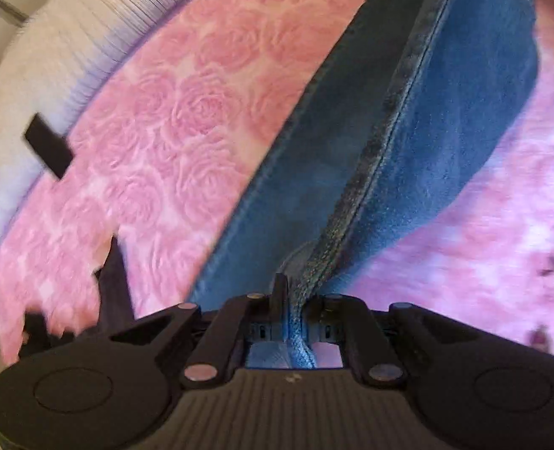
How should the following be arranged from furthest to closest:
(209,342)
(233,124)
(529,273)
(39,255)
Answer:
(39,255)
(233,124)
(529,273)
(209,342)

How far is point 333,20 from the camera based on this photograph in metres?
0.413

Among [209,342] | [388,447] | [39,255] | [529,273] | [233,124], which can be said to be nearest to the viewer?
[388,447]

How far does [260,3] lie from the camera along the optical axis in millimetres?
462

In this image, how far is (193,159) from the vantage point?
45.7 cm

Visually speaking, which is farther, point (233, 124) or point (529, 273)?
point (233, 124)

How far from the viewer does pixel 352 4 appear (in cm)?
40.7

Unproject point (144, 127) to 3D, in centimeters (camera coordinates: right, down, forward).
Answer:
(-23.9, -16.9, 50.3)

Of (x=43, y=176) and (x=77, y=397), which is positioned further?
(x=43, y=176)

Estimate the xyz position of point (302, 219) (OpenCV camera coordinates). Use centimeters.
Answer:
(3.1, -0.6, 38.2)

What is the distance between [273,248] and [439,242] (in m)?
0.203

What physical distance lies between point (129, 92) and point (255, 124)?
1.009 feet

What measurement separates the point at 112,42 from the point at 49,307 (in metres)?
0.590

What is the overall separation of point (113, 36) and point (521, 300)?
832mm

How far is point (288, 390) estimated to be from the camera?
62 mm

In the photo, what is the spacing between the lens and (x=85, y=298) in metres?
0.511

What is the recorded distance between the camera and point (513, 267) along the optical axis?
29.5 centimetres

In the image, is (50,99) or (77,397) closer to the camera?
(77,397)

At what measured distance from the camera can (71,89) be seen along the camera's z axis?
1.706 ft

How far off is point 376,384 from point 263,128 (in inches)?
15.92

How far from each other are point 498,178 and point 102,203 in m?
0.630

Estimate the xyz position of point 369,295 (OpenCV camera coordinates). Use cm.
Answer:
(10.8, 8.4, 35.0)

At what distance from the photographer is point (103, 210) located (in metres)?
0.514
